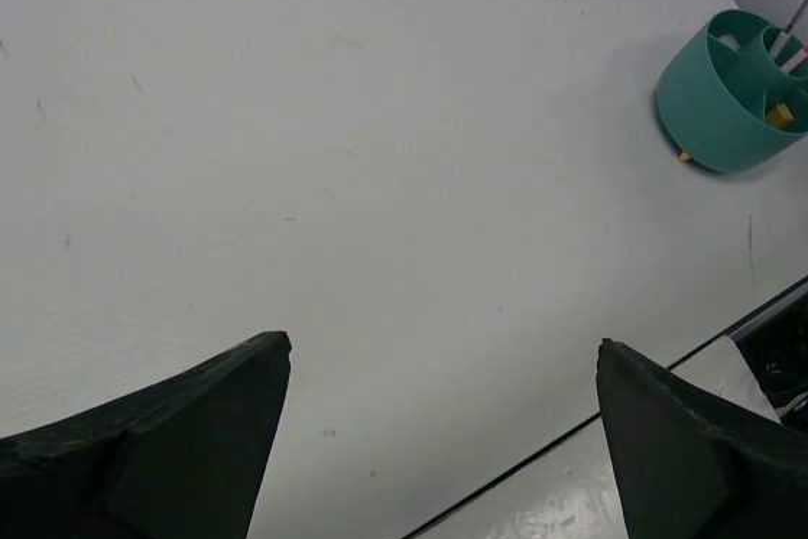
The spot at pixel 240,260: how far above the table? Its height is 0 centimeters.
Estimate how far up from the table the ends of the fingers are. The tips are 26 centimeters up.
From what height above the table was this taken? The camera is at 40 centimeters.
